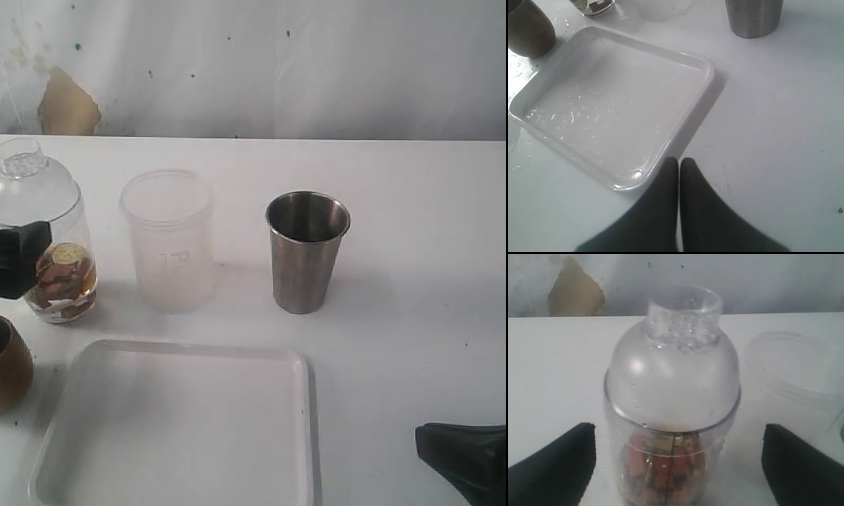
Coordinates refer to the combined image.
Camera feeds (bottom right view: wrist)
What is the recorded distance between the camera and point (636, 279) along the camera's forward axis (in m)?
0.545

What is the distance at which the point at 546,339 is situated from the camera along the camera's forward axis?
17.98 inches

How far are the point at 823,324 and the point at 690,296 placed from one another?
0.320m

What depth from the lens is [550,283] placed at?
0.516 metres

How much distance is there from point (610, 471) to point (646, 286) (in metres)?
0.404

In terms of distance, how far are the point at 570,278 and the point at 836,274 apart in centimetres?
61.5

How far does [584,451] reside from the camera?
0.105 metres

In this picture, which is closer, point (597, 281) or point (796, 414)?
point (796, 414)

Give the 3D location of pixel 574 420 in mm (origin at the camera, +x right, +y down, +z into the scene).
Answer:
(-124, 64, 320)

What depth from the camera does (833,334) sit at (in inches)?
22.67

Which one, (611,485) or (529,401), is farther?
(529,401)

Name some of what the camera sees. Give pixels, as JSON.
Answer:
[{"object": "clear domed lid", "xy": [673, 364]}]

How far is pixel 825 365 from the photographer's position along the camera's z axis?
0.477 meters

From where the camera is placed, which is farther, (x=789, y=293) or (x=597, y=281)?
(x=789, y=293)

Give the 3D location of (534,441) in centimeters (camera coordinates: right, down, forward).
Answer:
(-15.7, 8.2, 29.1)

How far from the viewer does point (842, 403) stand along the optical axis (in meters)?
0.400

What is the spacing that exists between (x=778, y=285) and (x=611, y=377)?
465mm

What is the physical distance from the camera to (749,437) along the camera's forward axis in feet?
1.067
